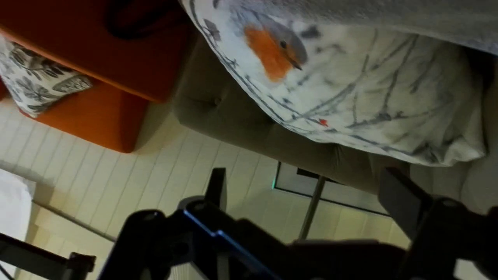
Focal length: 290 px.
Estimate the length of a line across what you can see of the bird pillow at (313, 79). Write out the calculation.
Real size ≈ 40.8 cm
Edge pixels: (220, 62), (481, 111)
Size in the image = √((481 − 220)² + (111 − 62)²) = 266 px
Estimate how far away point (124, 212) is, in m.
1.194
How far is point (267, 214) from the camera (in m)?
1.093
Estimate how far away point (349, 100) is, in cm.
38.0
